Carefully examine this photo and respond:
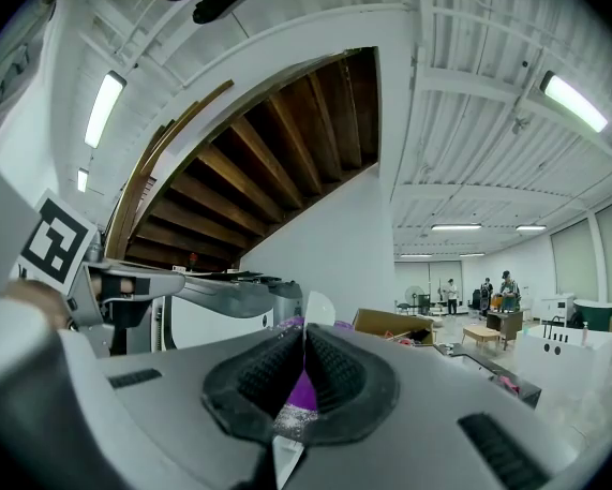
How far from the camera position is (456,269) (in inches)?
153.20

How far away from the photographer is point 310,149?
1309 millimetres

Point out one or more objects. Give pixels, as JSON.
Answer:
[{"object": "spoon", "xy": [287, 458]}]

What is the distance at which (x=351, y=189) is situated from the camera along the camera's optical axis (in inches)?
69.23

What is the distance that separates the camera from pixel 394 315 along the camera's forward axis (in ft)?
3.249

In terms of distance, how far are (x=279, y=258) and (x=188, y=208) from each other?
42.16 inches

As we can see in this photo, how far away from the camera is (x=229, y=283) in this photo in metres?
0.625

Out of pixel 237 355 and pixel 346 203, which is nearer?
pixel 237 355

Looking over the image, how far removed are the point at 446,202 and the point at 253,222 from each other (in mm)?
3199

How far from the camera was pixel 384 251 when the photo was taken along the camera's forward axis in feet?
5.293

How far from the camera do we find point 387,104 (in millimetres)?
897

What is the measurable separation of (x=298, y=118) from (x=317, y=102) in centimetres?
19.0

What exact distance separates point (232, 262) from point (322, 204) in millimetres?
1347

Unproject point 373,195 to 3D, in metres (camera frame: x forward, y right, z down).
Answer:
(1.708, 0.764, -0.560)

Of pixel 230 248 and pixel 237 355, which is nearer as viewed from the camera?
pixel 237 355

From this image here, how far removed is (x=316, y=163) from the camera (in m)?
1.490

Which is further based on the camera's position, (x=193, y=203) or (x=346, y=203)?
(x=346, y=203)

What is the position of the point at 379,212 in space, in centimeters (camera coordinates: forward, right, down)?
(167.5, 81.7, -35.7)
